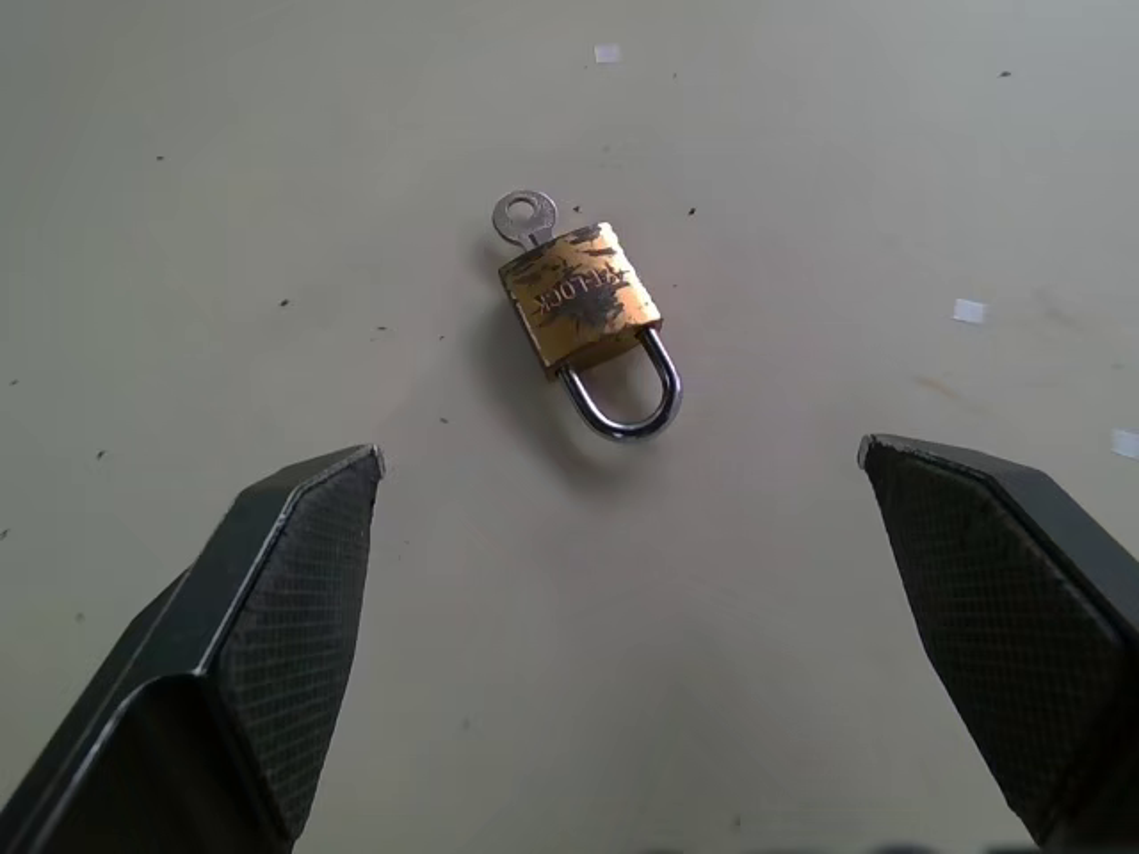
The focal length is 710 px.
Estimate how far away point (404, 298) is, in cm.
14.9
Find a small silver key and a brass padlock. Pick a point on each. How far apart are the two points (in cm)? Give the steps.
Small silver key: at (525, 216), depth ~ 15.2 cm
Brass padlock: at (584, 310), depth ~ 13.3 cm
Difference in the image plane ~ 2.7 cm
Depth difference = 15.2 - 13.3 = 1.9 cm
Total distance = sqrt(difference in the image plane**2 + depth difference**2) = sqrt(2.7**2 + 1.9**2) = 3.3 cm
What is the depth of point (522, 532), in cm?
12.6
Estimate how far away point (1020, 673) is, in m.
0.068
